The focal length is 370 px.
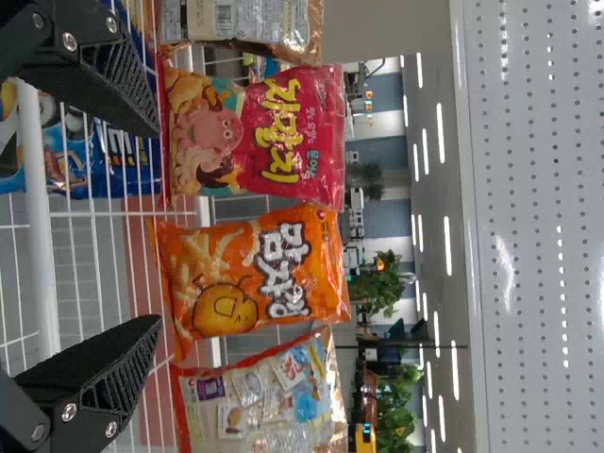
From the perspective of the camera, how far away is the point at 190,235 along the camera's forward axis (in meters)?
0.42

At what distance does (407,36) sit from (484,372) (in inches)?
74.04

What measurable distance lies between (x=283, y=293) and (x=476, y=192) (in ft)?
0.88

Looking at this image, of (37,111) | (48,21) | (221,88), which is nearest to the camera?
(48,21)

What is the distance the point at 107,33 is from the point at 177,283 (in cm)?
33.0

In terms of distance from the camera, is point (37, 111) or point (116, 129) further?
point (116, 129)

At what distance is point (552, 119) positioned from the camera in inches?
17.29

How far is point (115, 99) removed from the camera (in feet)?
0.43

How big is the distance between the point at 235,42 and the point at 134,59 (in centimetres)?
33.7

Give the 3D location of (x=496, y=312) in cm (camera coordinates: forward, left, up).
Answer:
(46.6, -24.0, -11.2)

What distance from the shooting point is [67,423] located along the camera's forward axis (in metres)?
0.10

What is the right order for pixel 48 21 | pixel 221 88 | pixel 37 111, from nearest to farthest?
pixel 48 21, pixel 37 111, pixel 221 88

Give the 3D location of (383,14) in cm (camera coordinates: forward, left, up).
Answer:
(173.4, -36.4, 98.8)

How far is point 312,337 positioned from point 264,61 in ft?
3.82

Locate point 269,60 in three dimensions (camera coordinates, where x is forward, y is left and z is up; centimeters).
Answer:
(140.5, 13.9, 62.1)

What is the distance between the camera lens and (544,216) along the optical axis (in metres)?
0.45

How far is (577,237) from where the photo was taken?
1.445 feet

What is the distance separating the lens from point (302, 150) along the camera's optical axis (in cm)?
43.0

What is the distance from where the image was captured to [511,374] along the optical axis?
1.496ft

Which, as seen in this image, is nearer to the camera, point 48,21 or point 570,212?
point 48,21

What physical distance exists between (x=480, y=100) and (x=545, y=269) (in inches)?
8.70

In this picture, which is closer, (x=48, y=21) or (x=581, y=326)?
(x=48, y=21)

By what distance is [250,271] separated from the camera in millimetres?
429
